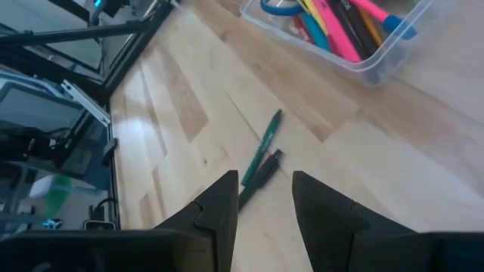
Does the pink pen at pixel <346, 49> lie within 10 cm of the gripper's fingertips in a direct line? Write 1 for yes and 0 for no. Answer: 0
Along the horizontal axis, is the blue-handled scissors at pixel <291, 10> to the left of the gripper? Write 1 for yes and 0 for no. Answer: 0
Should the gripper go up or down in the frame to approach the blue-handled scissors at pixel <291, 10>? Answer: Up.
